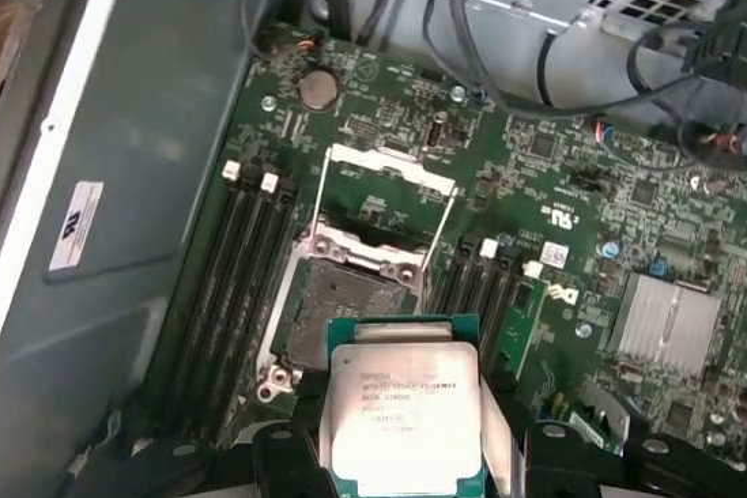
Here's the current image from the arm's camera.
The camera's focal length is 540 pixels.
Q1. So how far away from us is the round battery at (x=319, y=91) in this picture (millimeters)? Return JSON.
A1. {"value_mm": 283}

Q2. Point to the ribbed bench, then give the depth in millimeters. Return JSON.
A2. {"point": null, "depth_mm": null}

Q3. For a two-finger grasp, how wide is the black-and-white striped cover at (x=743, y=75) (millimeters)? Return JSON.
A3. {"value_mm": null}

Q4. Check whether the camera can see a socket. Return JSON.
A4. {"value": true}

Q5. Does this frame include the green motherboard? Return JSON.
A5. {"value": true}

